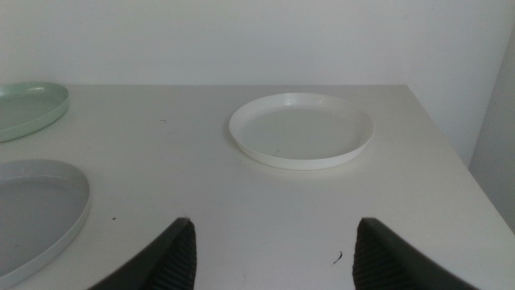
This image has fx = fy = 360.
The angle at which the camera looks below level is 31°.
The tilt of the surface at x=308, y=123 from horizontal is 0°.
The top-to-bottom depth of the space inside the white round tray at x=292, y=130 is 0.6 in.
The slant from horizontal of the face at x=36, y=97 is 5°.
